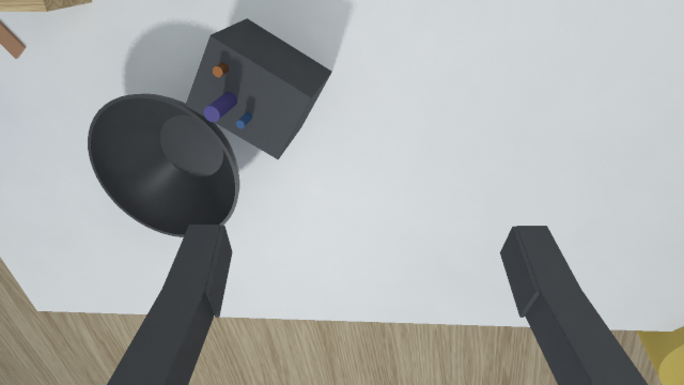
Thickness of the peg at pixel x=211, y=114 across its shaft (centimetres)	1
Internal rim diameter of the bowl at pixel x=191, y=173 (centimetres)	13
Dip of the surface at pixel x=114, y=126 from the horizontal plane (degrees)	60
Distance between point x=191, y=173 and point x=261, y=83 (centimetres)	16
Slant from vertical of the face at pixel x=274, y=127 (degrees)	90
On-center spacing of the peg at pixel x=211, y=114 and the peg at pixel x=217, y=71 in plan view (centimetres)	2
